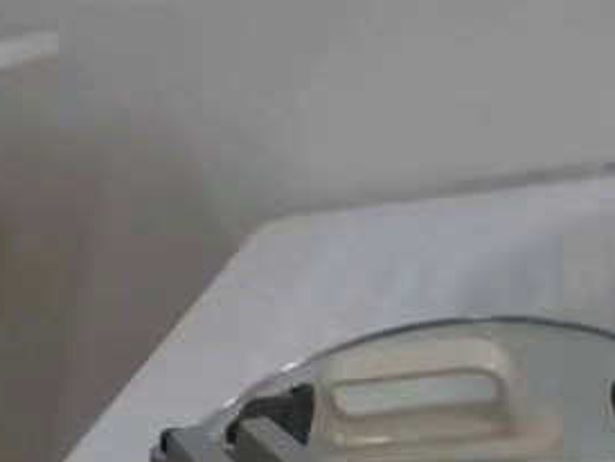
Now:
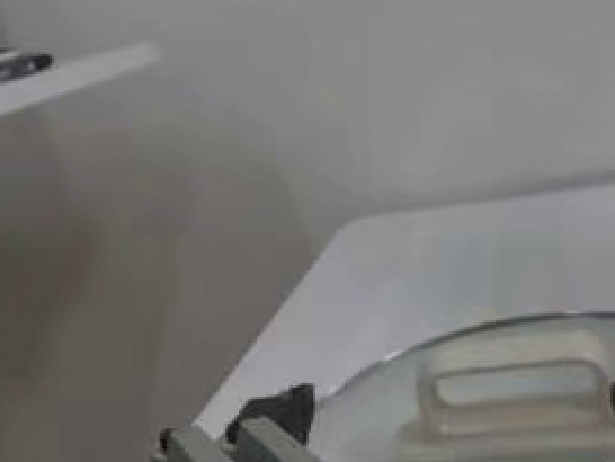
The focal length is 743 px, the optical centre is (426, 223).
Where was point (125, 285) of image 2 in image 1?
[28, 287]
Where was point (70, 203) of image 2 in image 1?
out of view
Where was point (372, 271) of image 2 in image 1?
[285, 274]
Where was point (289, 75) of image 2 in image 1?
[203, 70]
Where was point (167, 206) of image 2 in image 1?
[74, 204]
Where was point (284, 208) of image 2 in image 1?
[199, 208]
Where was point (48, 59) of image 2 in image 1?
out of view
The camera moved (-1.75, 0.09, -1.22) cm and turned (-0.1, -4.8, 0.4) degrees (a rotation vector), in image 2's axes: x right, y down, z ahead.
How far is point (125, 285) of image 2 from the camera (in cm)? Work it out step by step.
Match in image 1: (28, 287)
Lens distortion: small
With the camera's turn undone = (28, 287) rotated by (0.1, 4.8, -0.4) degrees = (105, 286)
Parallax in x = 105 - 125 = -20 px
Pixels from centre = 105 - 426 = -321 px
Depth = (focal length · move right - pixels from centre · move ahead) / parallax = (743 · (-1.75) - (-321) · (-1.22)) / (-20) = (-1300.25 - 391.62) / (-20) = -1691.87 / (-20) = 84.6 cm
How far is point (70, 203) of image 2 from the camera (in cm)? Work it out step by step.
Match in image 1: out of view, so can't triangulate
Depth ≈ 81.2 cm
